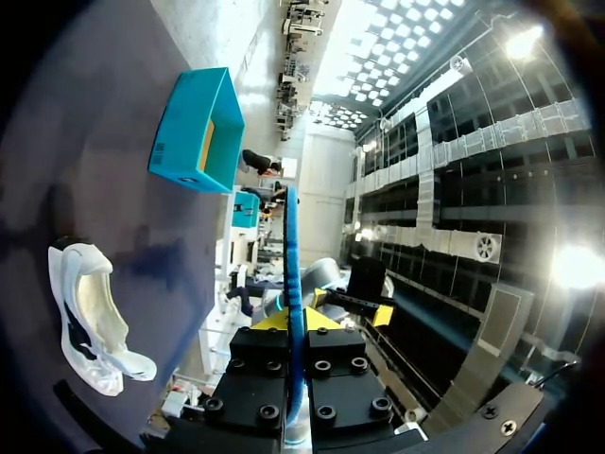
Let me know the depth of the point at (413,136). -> 4.768 m
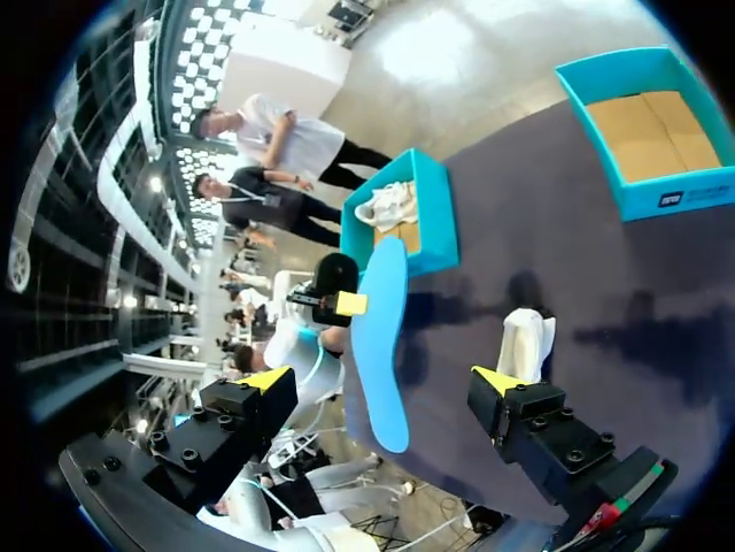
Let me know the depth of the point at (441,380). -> 0.582 m
